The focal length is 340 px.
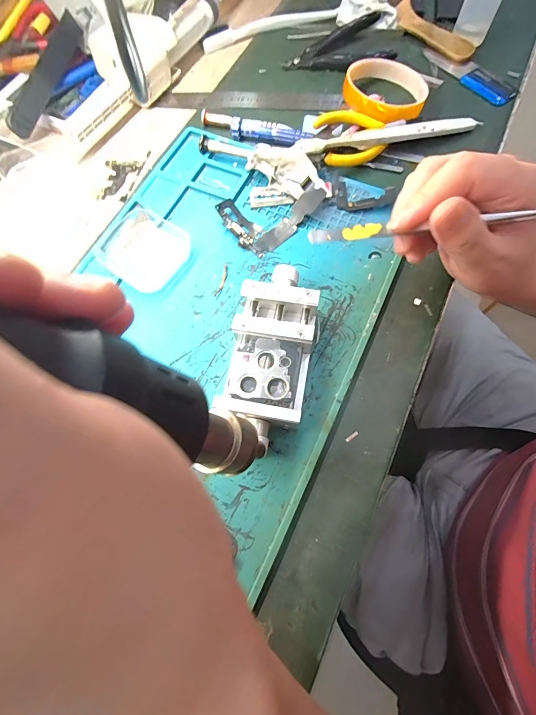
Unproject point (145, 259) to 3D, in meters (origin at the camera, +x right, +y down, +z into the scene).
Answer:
(-0.104, -0.084, 0.289)

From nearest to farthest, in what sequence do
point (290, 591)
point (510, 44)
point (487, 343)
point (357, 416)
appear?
point (290, 591)
point (357, 416)
point (510, 44)
point (487, 343)

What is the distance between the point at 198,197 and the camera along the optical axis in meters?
0.317

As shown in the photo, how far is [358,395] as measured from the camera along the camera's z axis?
250 millimetres

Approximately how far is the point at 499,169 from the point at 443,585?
0.394 m

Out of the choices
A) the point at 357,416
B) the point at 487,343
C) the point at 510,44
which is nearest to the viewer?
the point at 357,416

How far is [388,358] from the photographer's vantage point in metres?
0.259

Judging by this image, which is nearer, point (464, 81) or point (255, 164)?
point (255, 164)

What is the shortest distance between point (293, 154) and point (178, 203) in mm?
113

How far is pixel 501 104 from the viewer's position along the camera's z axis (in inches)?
13.63

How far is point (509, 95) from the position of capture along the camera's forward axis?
351 millimetres

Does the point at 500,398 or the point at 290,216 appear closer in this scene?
the point at 290,216

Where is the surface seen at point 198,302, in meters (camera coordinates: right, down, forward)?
(-0.057, -0.045, 0.280)

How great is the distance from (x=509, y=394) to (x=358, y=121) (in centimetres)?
39.3

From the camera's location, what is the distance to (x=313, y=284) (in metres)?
0.281

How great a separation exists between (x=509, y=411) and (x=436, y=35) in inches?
18.05

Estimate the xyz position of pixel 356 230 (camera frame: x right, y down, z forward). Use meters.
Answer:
(0.055, -0.079, 0.212)

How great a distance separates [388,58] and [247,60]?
0.155 m

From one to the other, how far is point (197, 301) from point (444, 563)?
377 mm

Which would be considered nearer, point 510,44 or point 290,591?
point 290,591

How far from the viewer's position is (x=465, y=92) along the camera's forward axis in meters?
0.352

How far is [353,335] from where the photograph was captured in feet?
0.861

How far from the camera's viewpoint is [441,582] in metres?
0.364
